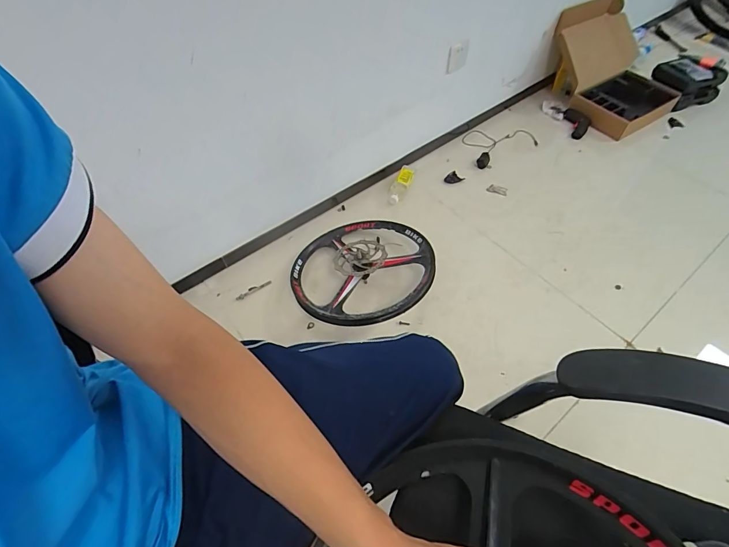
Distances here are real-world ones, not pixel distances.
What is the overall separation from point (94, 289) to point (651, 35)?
106.70 inches

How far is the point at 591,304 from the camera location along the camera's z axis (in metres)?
1.118

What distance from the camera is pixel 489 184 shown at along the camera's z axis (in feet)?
4.701

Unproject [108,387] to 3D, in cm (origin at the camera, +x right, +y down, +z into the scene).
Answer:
(-24.7, 11.0, 37.1)

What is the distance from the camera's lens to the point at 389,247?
123.1cm

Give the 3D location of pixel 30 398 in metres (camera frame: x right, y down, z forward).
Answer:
(-0.212, 0.079, 0.244)

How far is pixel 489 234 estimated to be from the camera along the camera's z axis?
129.0cm

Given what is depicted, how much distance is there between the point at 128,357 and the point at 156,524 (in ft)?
0.620

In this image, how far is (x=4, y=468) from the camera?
0.246m

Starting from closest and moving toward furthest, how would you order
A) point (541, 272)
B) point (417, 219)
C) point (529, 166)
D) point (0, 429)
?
point (0, 429) → point (541, 272) → point (417, 219) → point (529, 166)

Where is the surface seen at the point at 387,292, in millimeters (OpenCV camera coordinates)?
(71, 58, 1198)

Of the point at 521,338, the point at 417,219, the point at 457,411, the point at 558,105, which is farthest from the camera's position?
the point at 558,105

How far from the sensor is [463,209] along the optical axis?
54.00 inches

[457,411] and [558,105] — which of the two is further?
[558,105]

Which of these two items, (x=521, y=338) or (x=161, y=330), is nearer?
(x=161, y=330)

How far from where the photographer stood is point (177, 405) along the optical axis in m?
0.302

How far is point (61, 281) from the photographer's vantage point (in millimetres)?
240

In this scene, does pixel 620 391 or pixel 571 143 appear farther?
pixel 571 143

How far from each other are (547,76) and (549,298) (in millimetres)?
1395

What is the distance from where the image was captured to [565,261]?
119.5cm

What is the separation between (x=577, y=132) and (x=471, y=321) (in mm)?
1043

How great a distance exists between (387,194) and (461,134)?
53.1 centimetres

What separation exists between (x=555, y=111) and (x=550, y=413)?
4.389 ft
